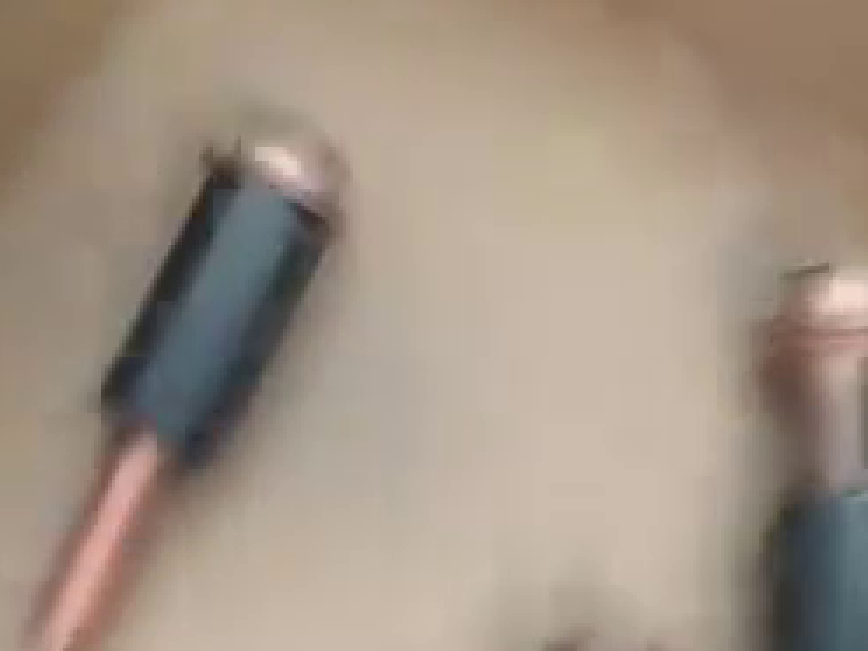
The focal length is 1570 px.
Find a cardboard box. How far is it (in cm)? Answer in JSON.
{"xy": [628, 54], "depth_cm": 22.5}
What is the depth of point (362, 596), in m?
0.211
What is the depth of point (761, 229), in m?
0.220
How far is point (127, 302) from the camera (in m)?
0.219
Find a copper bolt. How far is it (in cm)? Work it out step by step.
Location: (838, 323)
Endpoints: (836, 267), (836, 488)
Span in the image = 488 − 267 = 221 px
Physical span ≈ 3.0 cm
Distance = focal length × physical span ÷ span in the image = 1570 × 3.0 ÷ 221 = 21.3 cm
